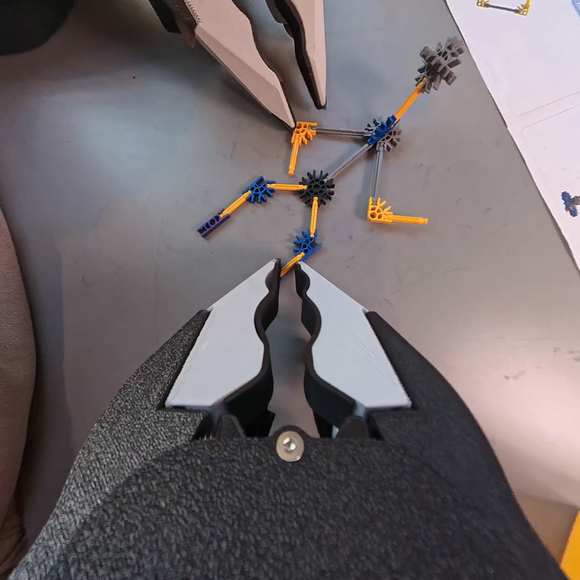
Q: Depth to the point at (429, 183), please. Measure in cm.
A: Approx. 15.4 centimeters
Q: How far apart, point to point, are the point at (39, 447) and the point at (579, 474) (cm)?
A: Approx. 32.3 centimeters
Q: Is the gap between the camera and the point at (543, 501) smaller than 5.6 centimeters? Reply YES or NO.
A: NO
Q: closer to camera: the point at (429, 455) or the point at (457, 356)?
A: The point at (429, 455)
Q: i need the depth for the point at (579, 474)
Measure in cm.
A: Approx. 13.7 centimeters
